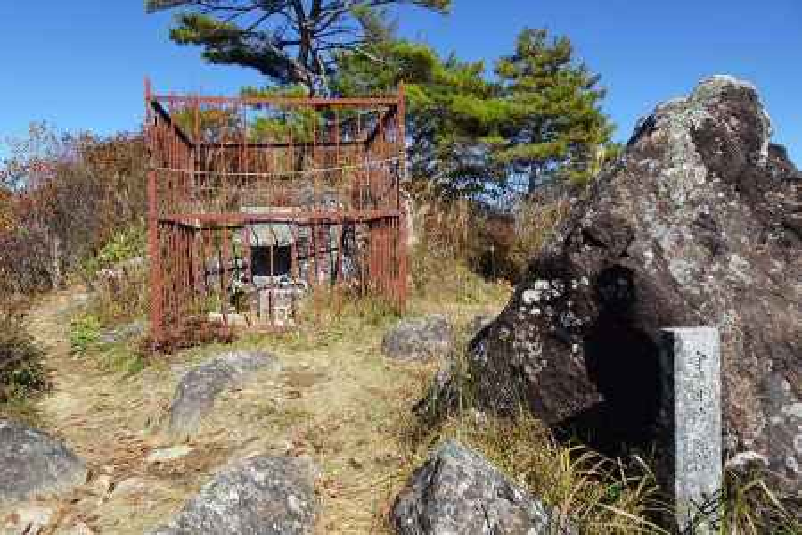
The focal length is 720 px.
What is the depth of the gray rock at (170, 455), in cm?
423.4
